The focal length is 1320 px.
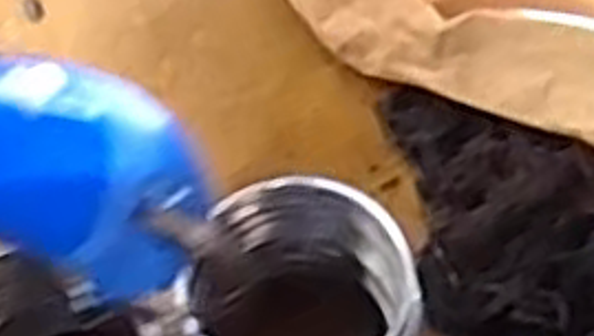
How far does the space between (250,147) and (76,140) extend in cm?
61.0

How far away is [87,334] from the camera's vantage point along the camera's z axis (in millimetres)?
1053

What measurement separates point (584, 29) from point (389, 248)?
22.5 centimetres

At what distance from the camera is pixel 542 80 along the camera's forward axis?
3.307ft

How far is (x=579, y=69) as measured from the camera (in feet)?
3.218

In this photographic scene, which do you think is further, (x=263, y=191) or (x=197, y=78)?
(x=197, y=78)

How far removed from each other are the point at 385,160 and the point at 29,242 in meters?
0.592

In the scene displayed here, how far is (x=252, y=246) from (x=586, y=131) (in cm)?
26.8

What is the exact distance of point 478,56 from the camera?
1.027 m

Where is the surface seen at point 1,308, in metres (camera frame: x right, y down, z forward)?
(-0.213, 0.101, 0.969)

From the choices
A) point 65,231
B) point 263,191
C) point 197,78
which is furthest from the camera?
point 197,78

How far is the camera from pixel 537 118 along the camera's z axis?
3.374ft

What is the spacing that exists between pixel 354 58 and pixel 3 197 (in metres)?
0.654

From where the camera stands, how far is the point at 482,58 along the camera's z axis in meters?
1.025

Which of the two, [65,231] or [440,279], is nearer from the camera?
[65,231]

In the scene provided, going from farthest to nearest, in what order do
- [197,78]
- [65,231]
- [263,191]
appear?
[197,78], [263,191], [65,231]

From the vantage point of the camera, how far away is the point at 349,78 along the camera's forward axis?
3.747 feet

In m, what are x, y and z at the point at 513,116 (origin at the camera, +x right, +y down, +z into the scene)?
(0.172, -0.041, 1.041)

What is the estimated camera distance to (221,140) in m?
1.145

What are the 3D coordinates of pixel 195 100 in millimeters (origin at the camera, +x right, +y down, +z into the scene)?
(-89, -59, 1167)

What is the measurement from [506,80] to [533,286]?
163mm

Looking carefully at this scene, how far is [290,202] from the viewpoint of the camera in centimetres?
95.0

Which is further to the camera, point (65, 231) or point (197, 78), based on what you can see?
point (197, 78)
